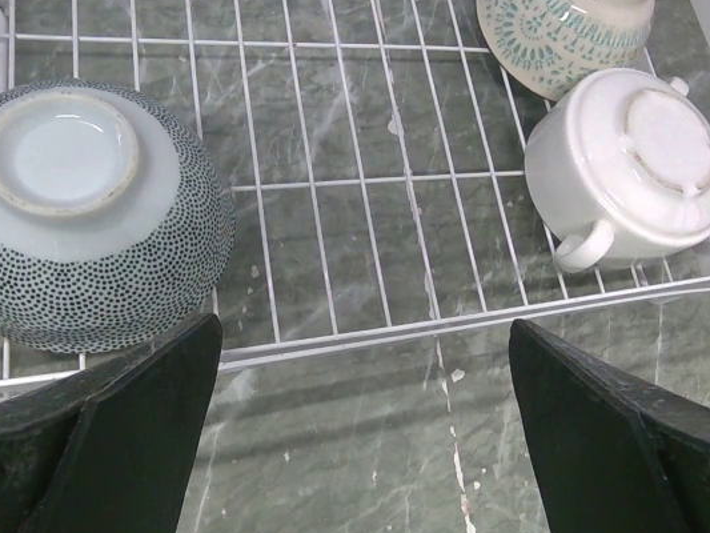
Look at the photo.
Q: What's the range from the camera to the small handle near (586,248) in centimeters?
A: 25.3
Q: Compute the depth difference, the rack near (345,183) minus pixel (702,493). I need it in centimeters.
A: 25.4
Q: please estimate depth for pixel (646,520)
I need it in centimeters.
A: 7.5
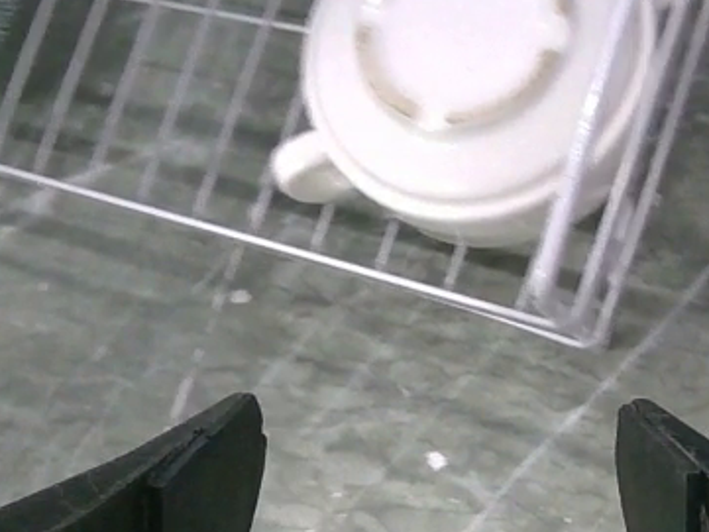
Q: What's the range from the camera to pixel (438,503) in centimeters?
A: 29.2
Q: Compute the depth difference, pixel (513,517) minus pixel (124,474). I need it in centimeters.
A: 17.5
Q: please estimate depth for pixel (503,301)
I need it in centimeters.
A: 29.8
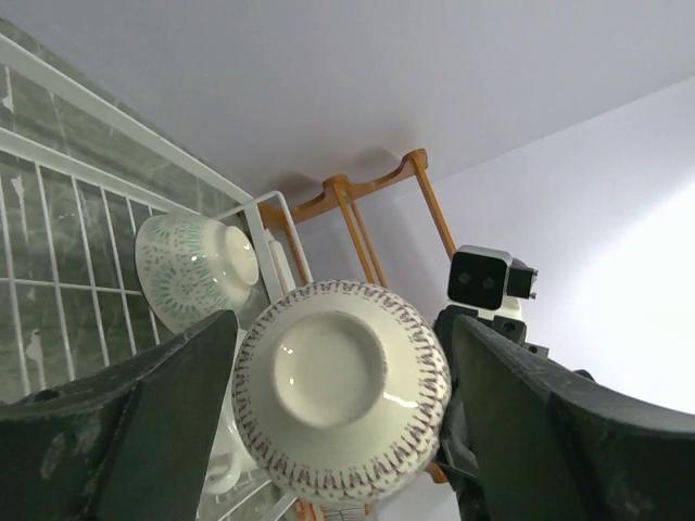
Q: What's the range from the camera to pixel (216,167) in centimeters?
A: 65.0
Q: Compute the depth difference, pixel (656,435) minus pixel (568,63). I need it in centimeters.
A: -60.0
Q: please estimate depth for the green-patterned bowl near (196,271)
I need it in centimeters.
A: 32.1
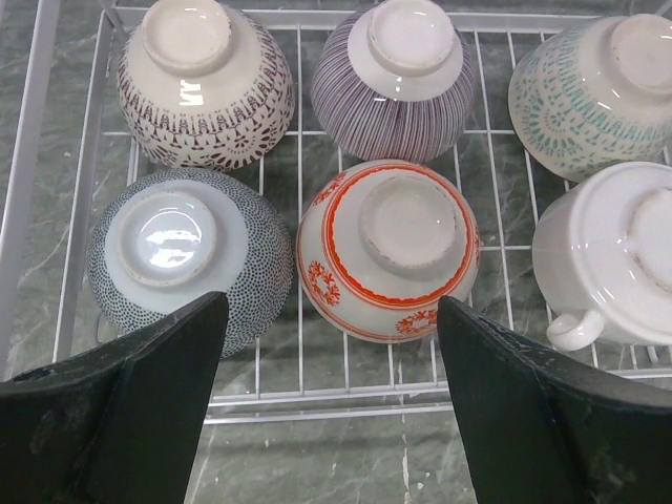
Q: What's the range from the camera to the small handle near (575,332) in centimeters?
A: 22.5
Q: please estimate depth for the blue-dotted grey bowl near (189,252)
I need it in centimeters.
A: 19.3
